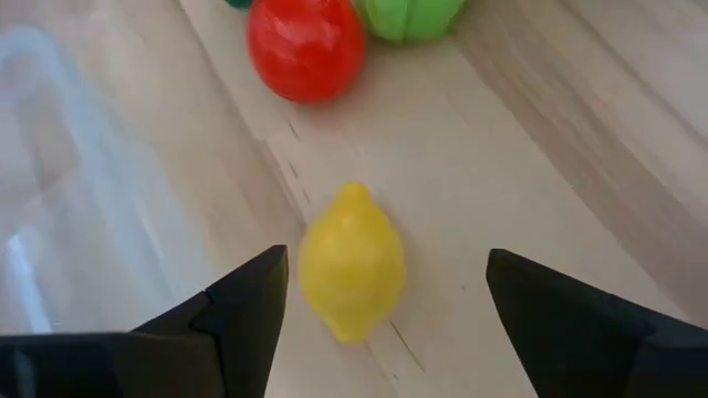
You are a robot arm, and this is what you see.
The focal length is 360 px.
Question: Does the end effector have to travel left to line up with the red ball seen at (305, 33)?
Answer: Yes.

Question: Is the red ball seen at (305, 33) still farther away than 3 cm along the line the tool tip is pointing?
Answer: Yes.

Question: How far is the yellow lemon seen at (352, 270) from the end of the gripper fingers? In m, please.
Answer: 0.035

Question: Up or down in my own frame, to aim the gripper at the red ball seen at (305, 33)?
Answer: up

